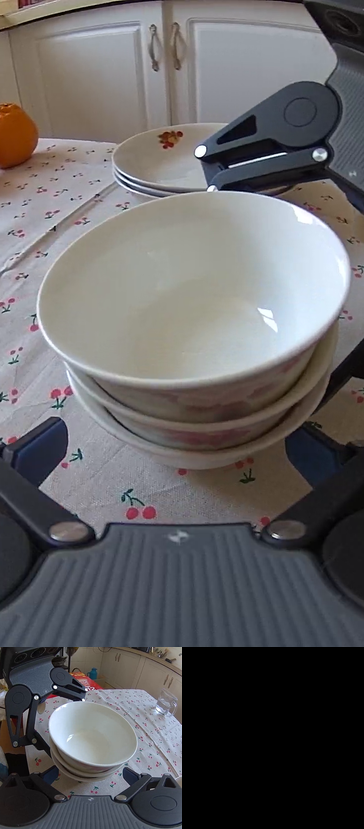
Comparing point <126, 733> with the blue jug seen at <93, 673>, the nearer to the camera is point <126, 733>.
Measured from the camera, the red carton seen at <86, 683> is 483 millimeters away.
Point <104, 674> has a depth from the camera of 1597 millimeters.
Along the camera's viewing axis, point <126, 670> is 1181 millimeters out.
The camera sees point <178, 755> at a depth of 235 millimeters.
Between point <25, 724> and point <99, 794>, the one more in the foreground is point <99, 794>.
